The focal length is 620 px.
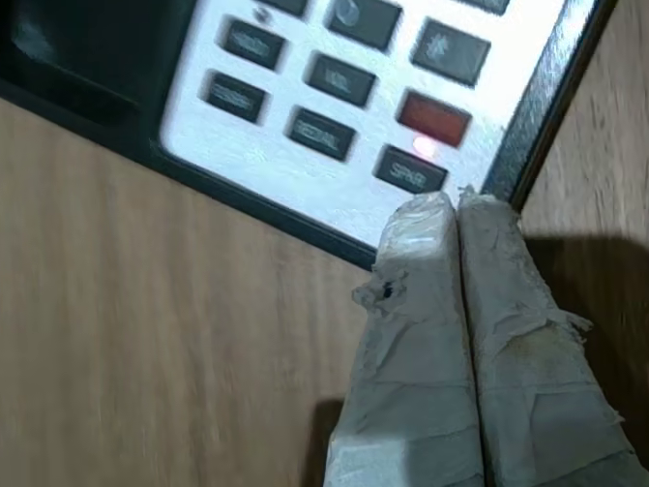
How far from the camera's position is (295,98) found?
14.4cm

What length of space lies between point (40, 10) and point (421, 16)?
10.6 cm

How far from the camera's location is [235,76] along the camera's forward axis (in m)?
0.149

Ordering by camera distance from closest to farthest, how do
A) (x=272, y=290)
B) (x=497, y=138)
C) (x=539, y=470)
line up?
(x=539, y=470) → (x=497, y=138) → (x=272, y=290)

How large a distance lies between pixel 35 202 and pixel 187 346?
6.4 cm

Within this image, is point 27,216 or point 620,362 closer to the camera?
point 620,362

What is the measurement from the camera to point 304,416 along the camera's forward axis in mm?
173

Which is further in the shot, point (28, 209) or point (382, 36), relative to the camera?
point (28, 209)

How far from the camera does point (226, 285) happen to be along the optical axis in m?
0.178

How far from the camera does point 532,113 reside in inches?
4.98

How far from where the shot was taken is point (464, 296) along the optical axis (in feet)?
0.318

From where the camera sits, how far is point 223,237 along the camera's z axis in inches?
6.94

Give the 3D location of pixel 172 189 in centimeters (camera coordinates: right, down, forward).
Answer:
(-4.2, -1.5, 18.0)

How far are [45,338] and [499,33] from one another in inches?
6.23

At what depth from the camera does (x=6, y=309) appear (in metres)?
0.204

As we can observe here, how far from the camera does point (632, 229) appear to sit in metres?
0.150

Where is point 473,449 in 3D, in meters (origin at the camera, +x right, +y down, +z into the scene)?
(0.018, 0.025, 0.072)

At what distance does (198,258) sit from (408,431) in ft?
0.378

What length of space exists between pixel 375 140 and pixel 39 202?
0.113m

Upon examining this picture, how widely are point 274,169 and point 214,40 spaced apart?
1.31 inches

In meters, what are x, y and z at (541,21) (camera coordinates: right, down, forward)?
(0.045, -0.046, 0.124)

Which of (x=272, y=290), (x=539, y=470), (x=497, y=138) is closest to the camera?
(x=539, y=470)

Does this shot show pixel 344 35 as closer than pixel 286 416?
Yes
